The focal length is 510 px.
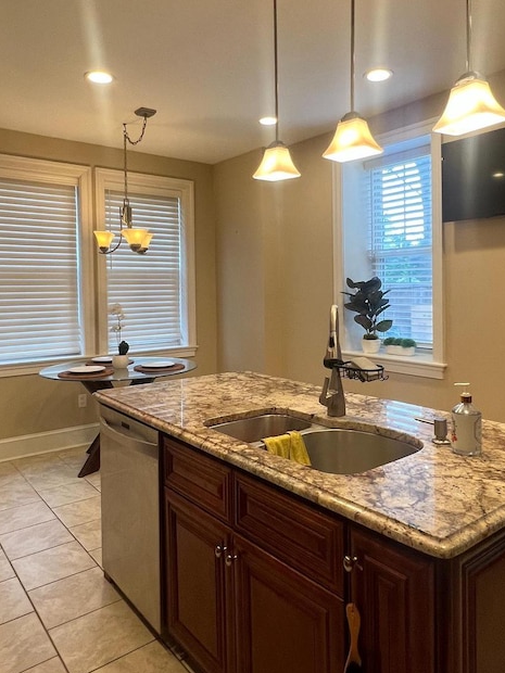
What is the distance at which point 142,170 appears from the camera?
4.86m

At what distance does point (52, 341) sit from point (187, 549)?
3153mm

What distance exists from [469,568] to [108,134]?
4213 millimetres

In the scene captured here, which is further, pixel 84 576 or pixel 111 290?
pixel 111 290

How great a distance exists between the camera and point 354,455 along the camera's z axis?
1.87 meters

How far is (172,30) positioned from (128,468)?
213cm

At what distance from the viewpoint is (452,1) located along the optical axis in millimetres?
2221

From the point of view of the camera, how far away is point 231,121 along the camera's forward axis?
389 cm

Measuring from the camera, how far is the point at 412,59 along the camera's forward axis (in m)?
2.80

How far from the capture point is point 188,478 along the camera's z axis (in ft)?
6.00

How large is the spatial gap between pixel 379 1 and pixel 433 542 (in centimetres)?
232

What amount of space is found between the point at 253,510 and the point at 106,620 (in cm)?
127

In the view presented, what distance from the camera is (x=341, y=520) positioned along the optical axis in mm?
1227

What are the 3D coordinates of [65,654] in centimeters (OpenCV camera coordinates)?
(-73, 124, 215)

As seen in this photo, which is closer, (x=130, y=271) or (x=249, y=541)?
(x=249, y=541)

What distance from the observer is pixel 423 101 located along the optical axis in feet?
11.2

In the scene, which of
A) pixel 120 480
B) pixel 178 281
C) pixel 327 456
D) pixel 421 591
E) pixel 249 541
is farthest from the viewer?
pixel 178 281

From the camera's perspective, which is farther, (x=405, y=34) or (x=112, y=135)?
(x=112, y=135)

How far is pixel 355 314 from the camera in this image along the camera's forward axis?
4.25 meters

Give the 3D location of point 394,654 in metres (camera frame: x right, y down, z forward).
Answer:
(0.30, 0.67, 1.12)

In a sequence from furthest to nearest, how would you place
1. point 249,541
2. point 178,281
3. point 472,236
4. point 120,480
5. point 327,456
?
point 178,281
point 472,236
point 120,480
point 327,456
point 249,541

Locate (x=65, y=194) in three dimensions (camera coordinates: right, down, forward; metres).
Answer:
(-1.64, -1.26, 4.49)

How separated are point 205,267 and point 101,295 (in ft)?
3.86
